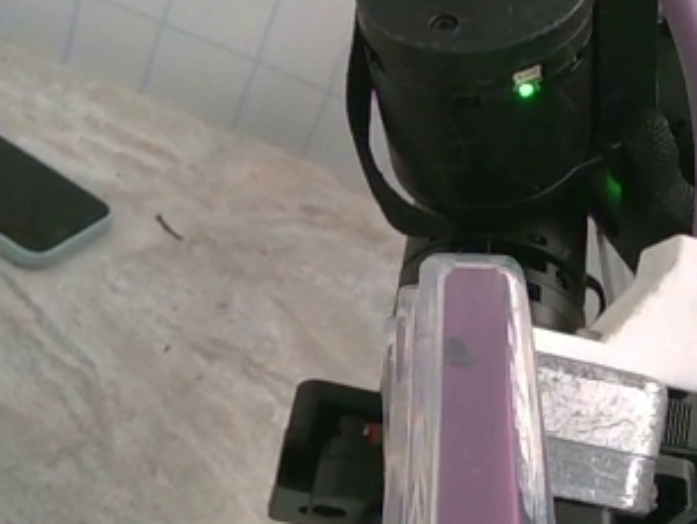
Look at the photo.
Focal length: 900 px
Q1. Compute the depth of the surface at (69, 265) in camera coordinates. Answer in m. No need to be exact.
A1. Roughly 0.54 m

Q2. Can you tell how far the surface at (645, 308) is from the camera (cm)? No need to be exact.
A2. Roughly 16 cm

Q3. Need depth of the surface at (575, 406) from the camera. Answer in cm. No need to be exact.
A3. Roughly 15 cm

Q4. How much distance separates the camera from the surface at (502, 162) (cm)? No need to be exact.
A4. Roughly 22 cm

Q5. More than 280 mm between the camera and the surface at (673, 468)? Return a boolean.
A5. False

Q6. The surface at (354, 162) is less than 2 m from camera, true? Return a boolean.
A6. True

